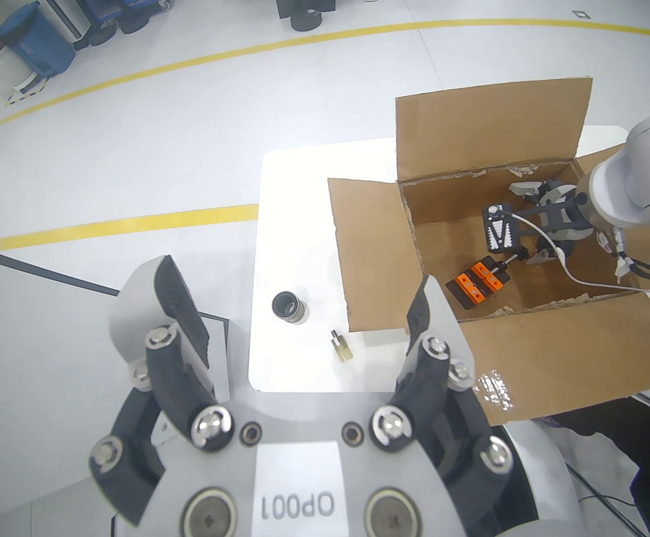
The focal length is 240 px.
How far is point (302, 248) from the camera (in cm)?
55.3
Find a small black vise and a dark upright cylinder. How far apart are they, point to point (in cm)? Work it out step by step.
Small black vise: at (476, 286), depth ≈ 43.7 cm
Dark upright cylinder: at (291, 307), depth ≈ 45.2 cm
Offset in the image plane ≈ 34.4 cm
Depth offset = 45.2 − 43.7 = 1.5 cm
Total distance = √(offset in the image plane² + depth offset²) = √(34.4² + 1.5²) = 34.4 cm
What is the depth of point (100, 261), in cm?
131.8
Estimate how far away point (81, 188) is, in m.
1.526
